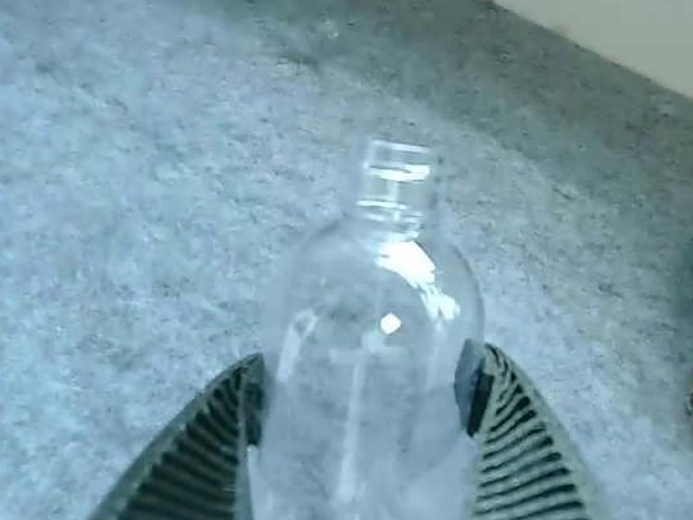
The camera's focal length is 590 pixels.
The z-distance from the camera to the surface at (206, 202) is 0.273m.
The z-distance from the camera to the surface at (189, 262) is 0.249m.
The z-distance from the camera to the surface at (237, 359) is 0.223m.
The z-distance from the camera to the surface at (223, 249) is 0.256m.
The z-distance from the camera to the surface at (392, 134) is 0.325m.
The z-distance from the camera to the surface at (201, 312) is 0.235m.
